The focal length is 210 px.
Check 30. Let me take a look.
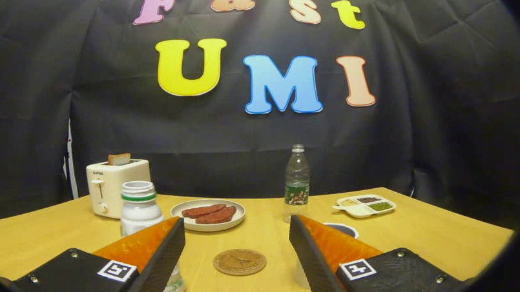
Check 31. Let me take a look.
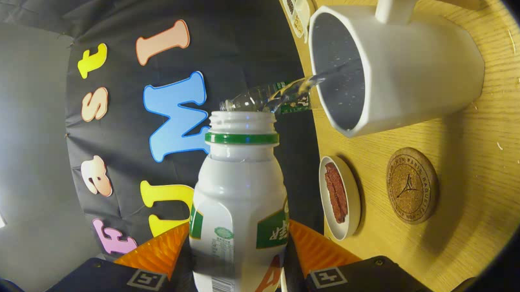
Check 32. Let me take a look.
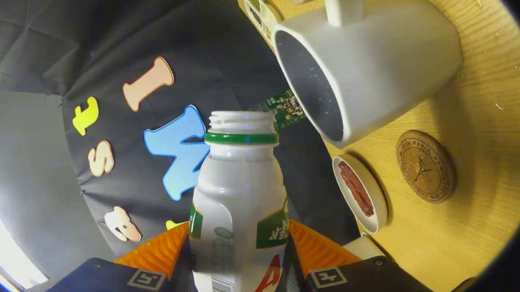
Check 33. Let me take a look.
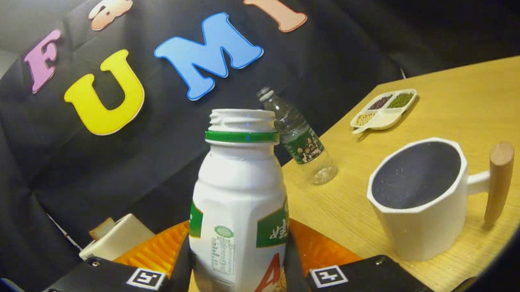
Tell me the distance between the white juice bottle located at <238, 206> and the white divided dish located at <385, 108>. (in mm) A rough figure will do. ~469 mm
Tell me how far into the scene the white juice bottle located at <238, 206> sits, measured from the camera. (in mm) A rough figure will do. ~96 mm
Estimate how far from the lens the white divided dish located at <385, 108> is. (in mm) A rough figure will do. ~428 mm
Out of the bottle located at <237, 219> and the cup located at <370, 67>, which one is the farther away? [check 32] the bottle
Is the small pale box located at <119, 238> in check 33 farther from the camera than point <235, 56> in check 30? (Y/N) N
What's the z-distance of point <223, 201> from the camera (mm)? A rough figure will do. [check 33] ~97 mm
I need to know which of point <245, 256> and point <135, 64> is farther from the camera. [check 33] point <135, 64>
